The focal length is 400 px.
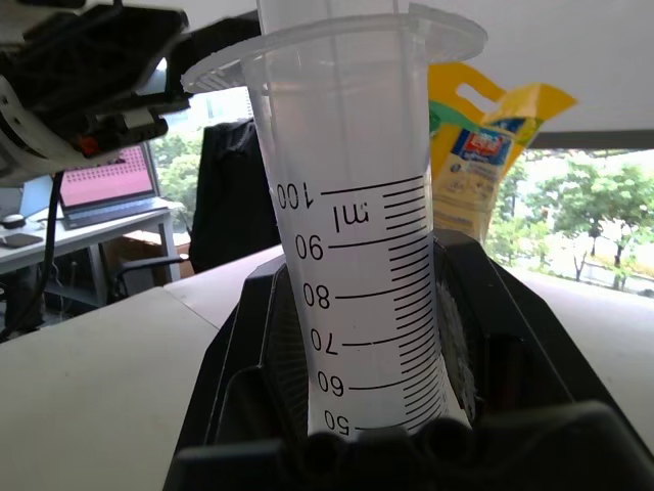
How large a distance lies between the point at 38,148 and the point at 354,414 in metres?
0.173

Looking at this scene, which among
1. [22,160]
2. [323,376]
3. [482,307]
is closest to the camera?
[482,307]

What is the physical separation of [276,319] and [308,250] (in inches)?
0.59

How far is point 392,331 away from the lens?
82mm

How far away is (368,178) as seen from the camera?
0.244 ft

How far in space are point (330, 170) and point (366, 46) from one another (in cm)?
2.2

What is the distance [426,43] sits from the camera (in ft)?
0.261

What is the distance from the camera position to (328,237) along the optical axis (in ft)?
0.254

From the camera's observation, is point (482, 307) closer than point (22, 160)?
Yes

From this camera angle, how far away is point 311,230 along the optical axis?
0.079 metres

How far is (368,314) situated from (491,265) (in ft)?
0.082

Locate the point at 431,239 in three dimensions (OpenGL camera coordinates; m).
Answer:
(0.023, 0.001, -0.085)

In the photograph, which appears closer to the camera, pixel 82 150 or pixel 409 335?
pixel 409 335

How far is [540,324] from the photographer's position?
6.3 centimetres

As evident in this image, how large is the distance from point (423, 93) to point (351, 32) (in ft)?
0.063

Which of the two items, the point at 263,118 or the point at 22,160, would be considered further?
the point at 22,160

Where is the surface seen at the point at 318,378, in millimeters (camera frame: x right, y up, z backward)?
(-1, -29, -89)

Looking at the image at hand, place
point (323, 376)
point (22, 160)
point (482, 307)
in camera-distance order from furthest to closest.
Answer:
point (22, 160) > point (323, 376) > point (482, 307)

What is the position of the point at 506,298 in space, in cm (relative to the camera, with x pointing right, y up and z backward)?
(3.1, -0.9, -6.7)

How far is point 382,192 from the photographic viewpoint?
7.5 cm

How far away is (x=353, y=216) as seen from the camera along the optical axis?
0.076 metres

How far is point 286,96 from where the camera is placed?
0.074 metres

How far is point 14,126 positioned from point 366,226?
16.4 cm
